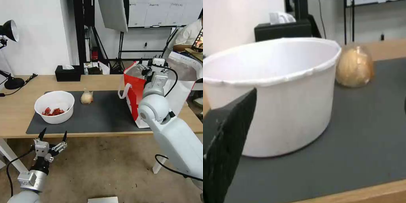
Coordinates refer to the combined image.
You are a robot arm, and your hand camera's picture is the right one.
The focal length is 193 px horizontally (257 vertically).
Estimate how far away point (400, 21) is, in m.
3.251
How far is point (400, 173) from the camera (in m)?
0.247
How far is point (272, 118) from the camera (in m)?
0.256
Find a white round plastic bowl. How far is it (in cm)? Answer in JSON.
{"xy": [277, 90], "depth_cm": 24.0}
